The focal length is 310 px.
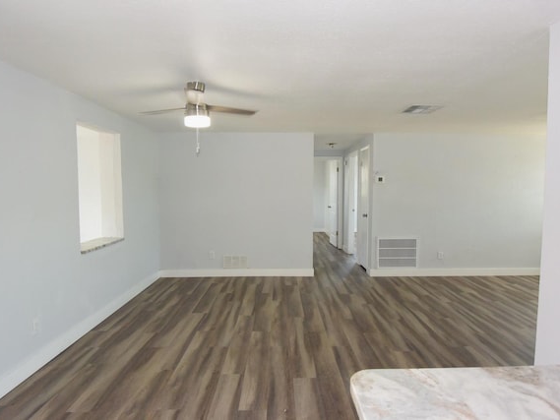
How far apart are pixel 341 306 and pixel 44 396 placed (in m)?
2.83

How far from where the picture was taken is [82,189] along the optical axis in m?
3.95

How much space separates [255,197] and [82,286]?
2.59 m

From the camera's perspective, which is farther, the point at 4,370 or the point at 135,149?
the point at 135,149

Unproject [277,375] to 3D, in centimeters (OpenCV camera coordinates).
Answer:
(-2, 126, 234)

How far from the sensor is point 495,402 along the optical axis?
2.70 ft

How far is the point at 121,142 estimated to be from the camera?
3.76 m

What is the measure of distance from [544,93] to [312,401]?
324cm

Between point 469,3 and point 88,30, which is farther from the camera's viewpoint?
point 88,30

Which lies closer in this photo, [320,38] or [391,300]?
[320,38]

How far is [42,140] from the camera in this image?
8.27ft

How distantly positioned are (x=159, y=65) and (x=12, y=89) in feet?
3.57

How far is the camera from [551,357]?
1.54m

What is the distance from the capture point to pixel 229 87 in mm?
2574

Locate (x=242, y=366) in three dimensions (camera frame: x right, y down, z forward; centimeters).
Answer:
(-30, 125, 246)

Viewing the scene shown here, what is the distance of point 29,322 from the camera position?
7.76ft

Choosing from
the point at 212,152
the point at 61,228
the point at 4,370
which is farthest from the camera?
the point at 212,152

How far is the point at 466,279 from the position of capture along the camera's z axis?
476 centimetres

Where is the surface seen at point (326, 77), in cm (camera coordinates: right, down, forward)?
(35, -101, 233)

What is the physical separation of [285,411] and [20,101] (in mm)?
2858

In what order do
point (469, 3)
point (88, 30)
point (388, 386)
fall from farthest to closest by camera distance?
point (88, 30) > point (469, 3) > point (388, 386)

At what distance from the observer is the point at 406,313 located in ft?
11.5

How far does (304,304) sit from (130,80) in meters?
2.95
